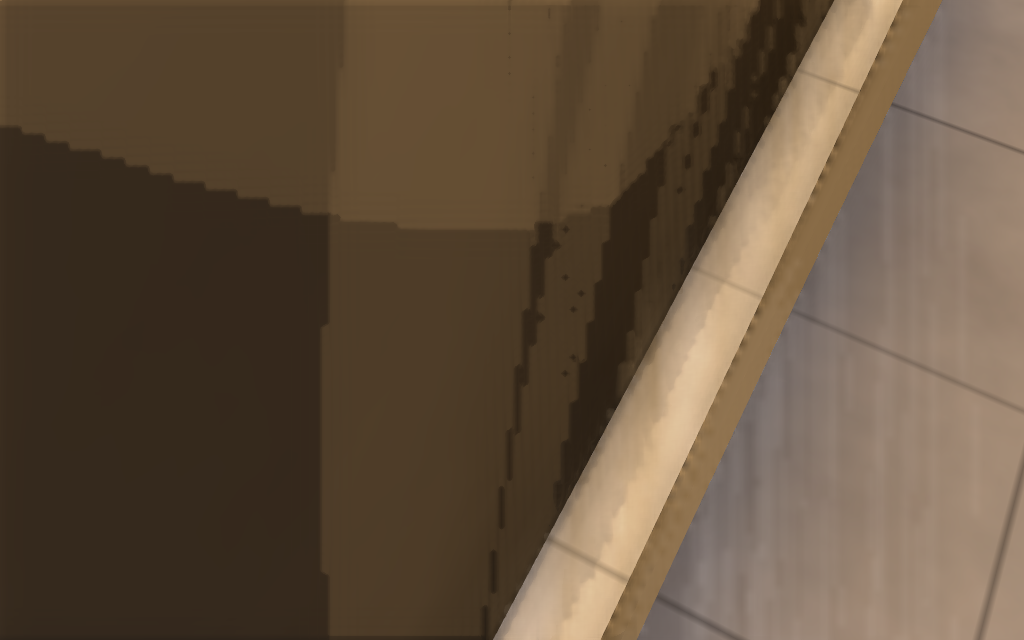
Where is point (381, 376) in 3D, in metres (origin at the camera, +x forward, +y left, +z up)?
(0.205, 0.030, -0.013)

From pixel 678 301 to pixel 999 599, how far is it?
34.7 cm

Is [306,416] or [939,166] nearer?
[306,416]

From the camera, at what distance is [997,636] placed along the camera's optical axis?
0.667 meters

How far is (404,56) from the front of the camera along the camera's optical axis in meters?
0.149

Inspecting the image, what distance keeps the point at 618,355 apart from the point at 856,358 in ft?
0.968

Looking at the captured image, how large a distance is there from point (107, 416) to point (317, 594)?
0.128 m

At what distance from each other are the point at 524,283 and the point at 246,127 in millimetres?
175

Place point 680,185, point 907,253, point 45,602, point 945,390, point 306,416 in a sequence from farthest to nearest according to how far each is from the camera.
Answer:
point 907,253 → point 945,390 → point 680,185 → point 306,416 → point 45,602

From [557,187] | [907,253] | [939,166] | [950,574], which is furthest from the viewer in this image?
[939,166]

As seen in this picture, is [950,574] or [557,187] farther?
[950,574]

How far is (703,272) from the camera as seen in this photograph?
83.4 centimetres

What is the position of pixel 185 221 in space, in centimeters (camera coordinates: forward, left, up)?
(11.5, 4.2, 1.3)

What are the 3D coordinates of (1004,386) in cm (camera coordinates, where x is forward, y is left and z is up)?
(77.7, -43.0, -5.8)

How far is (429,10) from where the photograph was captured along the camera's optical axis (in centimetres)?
15.0

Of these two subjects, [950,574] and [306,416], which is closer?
[306,416]

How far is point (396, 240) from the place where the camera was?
17.9 cm

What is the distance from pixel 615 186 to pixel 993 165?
723 millimetres

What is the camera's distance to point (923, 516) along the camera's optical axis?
0.715m

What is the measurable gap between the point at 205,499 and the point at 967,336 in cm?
79.9

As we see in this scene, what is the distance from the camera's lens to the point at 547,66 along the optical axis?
217 millimetres

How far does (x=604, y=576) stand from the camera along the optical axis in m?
0.686

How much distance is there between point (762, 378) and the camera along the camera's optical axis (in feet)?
2.550
